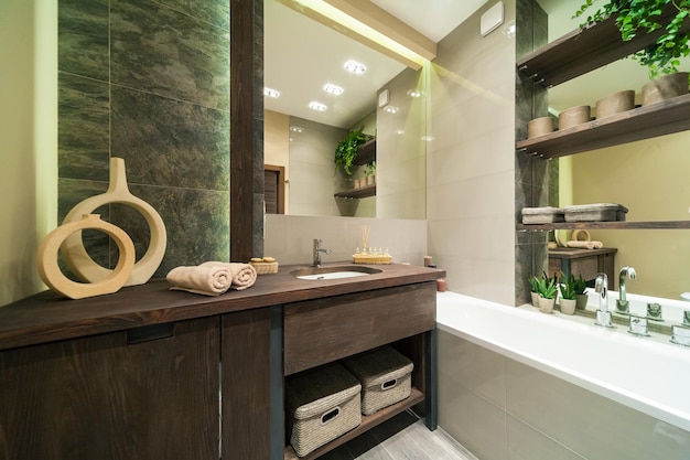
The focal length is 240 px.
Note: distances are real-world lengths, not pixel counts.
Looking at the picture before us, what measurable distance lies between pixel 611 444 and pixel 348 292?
101cm

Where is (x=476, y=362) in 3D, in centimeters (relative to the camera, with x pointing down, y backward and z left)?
(67, -122, -67)

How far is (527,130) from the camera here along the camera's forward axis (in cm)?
169

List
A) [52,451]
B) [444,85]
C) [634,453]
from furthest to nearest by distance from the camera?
[444,85] → [634,453] → [52,451]

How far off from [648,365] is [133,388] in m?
2.09

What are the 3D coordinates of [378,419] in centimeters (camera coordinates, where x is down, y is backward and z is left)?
(95, -121, -17)

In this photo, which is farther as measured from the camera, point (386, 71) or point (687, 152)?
point (386, 71)

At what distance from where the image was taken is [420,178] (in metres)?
2.28

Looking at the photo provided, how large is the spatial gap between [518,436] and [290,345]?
107 centimetres

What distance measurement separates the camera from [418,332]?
1261 millimetres

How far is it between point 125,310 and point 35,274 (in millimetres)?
506

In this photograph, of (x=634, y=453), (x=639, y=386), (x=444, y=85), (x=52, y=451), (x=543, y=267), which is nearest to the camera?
(x=52, y=451)

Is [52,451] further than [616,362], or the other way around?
[616,362]

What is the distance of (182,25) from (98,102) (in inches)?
21.4

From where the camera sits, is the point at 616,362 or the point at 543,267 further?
the point at 543,267

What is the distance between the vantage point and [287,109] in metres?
1.57

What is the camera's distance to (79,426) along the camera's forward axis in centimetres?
60

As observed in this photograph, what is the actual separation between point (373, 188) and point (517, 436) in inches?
64.5

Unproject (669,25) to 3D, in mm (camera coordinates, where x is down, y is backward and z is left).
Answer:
(-891, -1053, -1419)

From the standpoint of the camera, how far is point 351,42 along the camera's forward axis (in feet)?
5.92

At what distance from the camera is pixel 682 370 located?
1.06m

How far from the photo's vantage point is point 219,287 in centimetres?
79

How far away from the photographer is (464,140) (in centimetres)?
195
